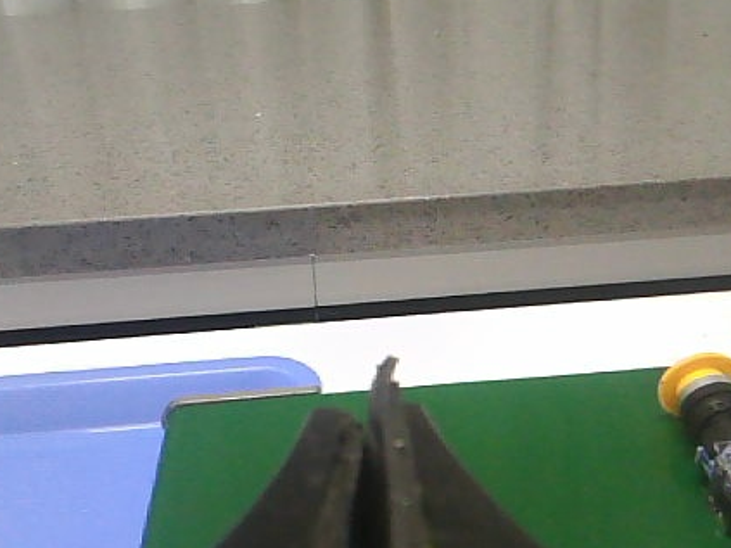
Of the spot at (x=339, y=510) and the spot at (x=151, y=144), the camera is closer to the spot at (x=339, y=510).
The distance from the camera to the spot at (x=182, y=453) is 0.400 m.
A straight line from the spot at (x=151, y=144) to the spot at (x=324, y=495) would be 0.633 m long.
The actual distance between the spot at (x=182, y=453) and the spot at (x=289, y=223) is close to 0.217 m.
